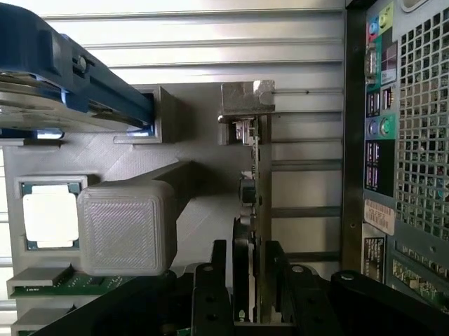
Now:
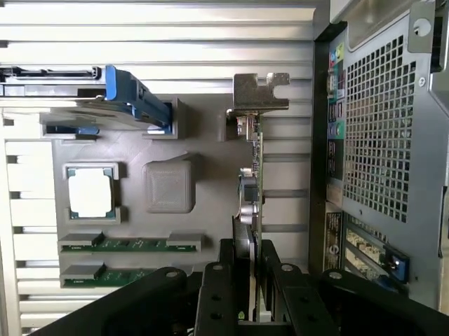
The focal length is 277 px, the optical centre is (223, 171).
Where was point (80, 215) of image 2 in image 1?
[39, 246]
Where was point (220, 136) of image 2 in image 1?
[221, 139]
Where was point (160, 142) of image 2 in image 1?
[143, 147]
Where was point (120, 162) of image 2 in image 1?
[91, 174]
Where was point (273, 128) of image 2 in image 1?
[289, 127]
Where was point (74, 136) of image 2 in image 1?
[22, 141]
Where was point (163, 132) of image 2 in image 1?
[147, 134]
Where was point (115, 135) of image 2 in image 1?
[85, 139]
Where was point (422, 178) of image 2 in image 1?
out of view
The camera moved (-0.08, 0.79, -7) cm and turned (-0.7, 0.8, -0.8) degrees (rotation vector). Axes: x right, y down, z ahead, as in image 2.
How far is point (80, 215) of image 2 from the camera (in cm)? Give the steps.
Match in image 1: (39, 246)
Lens distortion: small
Without the rotation = (39, 246) rotated by (0.7, -0.8, 0.8) degrees = (33, 240)
Disparity in x = 33 - 80 = -47 px
Pixels from centre = 33 - 223 = -190 px
Depth = (focal length · move right - pixels from centre · move ahead) / disparity = (277 · (-0.08) - (-190) · (-7)) / (-47) = (-22.16 - 1330) / (-47) = -1352.16 / (-47) = 28.8 cm
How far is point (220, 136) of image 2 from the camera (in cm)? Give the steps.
Match in image 1: (221, 139)
Lens distortion: small
Without the rotation = (221, 139) rotated by (0.7, -0.8, 0.8) degrees = (218, 136)
Disparity in x = 218 - 220 = -2 px, too small to triangulate
Estimated depth ≈ 28.7 cm
